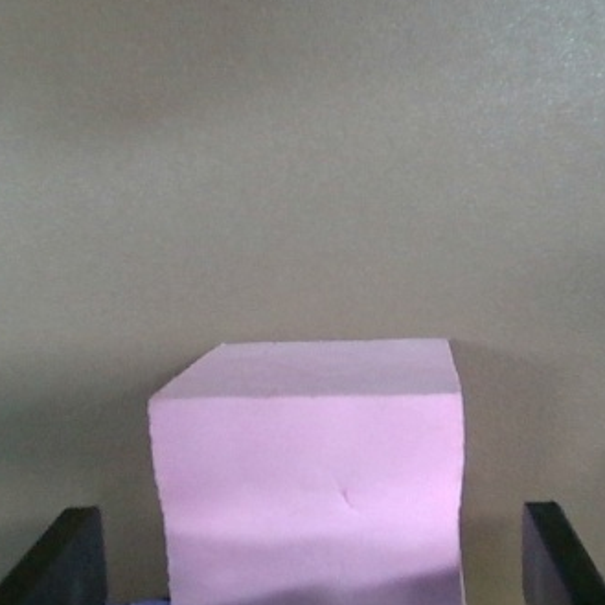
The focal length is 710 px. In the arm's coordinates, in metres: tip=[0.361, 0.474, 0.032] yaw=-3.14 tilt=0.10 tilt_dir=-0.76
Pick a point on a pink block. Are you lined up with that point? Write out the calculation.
Pink block: at (311, 458)
Going straight down, the gripper lands at: (316, 513)
Gap right in the picture: about 0.003 m
Gap up in the picture: about 0.021 m
Picture right, in the arm's axes = (cos(yaw), sin(yaw)) = (cos(-3.14), sin(-3.14)) = (-1.000, -0.002)
Picture up, in the arm's axes = (-sin(yaw), cos(yaw)) = (0.002, -1.000)
Move = gap right * picture right + gap up * picture up = 0.003 * (-1.000, -0.002) + 0.021 * (0.002, -1.000) = (-0.003, -0.021) m
New position = tip + move = (0.361, 0.474) + (-0.003, -0.021) = (0.358, 0.453) m
Distance to move = sqrt((-0.003)^2 + (-0.021)^2) = 0.021 m
Lined up (within 0.02 m)? 0.021 >= 0.02, so no
